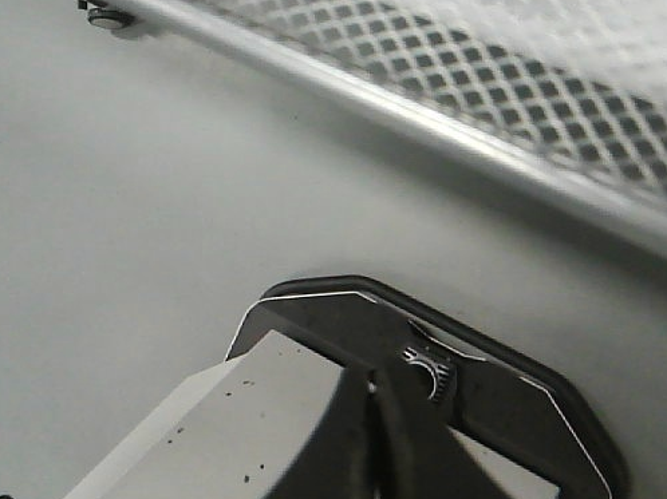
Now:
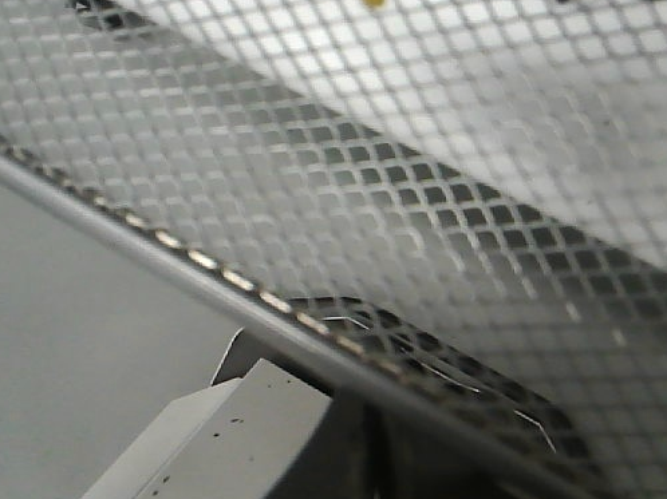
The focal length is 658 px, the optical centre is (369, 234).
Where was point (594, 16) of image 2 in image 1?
out of view
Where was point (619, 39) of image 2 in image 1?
out of view
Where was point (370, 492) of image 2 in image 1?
on the gripper
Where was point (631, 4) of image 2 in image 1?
out of view
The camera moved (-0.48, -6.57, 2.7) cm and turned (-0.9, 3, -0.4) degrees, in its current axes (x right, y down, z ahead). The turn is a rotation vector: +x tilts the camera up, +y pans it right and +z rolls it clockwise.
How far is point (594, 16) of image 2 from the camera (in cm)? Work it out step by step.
In image 1: out of view, so can't triangulate
Estimated depth ≈ 17.8 cm
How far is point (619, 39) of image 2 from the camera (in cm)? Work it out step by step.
In image 1: out of view, so can't triangulate
Estimated depth ≈ 17.7 cm
